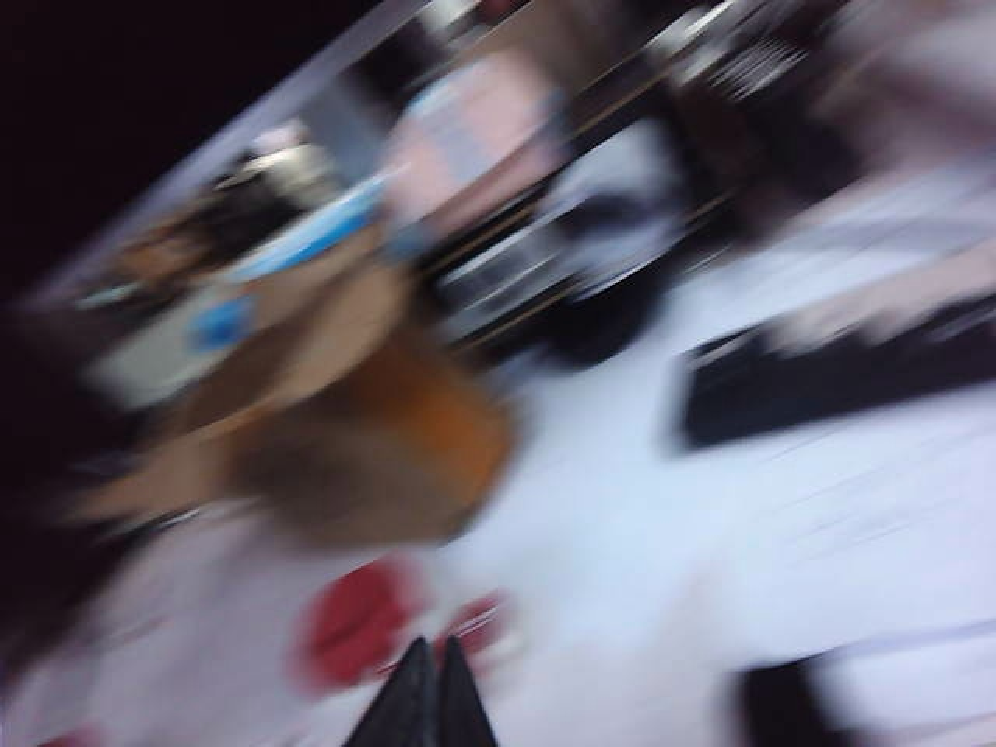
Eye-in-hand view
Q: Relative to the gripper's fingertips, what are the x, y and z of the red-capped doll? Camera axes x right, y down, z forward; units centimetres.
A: (-5.2, 6.5, 19.5)
